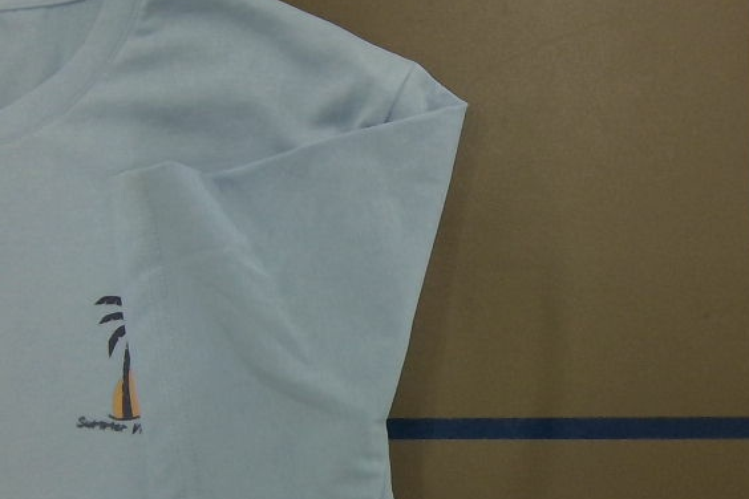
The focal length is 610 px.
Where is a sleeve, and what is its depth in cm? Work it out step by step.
Position in the image: (272, 271)
Endpoints: (123, 303), (412, 317)
Size in the image = √((412 − 123)² + (317 − 303)²) = 289 px
True size ≈ 13.5 cm
Distance = focal length × true size ÷ size in the image = 610 × 13.5 ÷ 289 = 28.5 cm
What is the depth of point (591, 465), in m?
0.280
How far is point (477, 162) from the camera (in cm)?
29.6
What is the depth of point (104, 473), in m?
0.280
